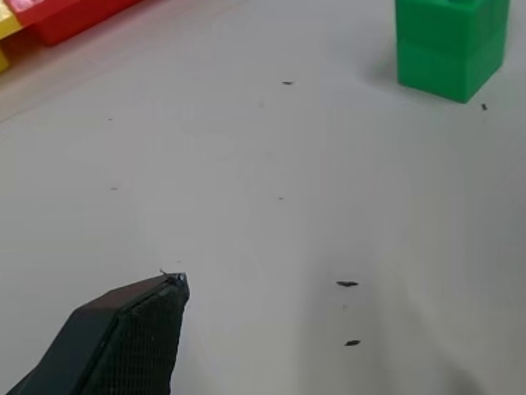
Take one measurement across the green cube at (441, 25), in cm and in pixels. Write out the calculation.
Physical span ≈ 4.2 cm
Edge pixels: (396, 21), (505, 32)
Apparent span = √((505 − 396)² + (32 − 21)²) = 110 px
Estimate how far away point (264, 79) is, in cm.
23.7
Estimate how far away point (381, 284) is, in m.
0.156
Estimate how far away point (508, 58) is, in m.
0.221
